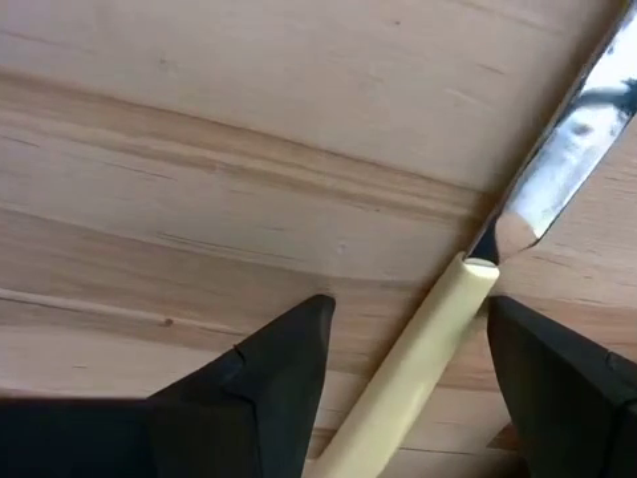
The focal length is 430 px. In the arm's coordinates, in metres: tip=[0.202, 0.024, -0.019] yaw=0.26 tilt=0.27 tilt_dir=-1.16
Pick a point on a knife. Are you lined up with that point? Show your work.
Knife: at (455, 299)
Where the gripper would land: (411, 317)
Error right in the picture: about 0.007 m
Error up in the picture: about 0.018 m
Picture right, in the arm's axes = (cos(yaw), sin(yaw)) = (cos(0.26), sin(0.26)) = (0.966, 0.257)
Picture up, in the arm's axes = (-sin(yaw), cos(yaw)) = (-0.257, 0.966)
Move = error right * picture right + error up * picture up = 0.007 * (0.966, 0.257) + 0.018 * (-0.257, 0.966) = (0.002, 0.019) m
Goal = tip + move = (0.202, 0.024) + (0.002, 0.019) = (0.204, 0.043) m
Distance to move = sqrt(0.002^2 + 0.019^2) = 0.019 m
Lined up (within 0.02 m)? 0.019 < 0.02, so yes
